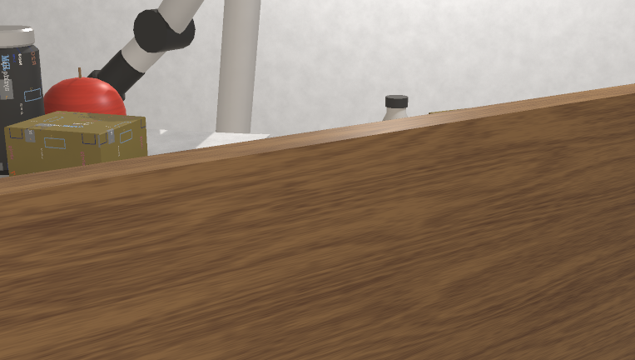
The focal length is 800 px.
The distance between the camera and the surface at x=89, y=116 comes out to 71.4 cm.
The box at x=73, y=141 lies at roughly 65.4 cm from the camera.
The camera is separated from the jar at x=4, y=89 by 70.5 cm.
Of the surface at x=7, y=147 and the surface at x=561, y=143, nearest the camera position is the surface at x=561, y=143.
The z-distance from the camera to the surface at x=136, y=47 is 119.8 cm.
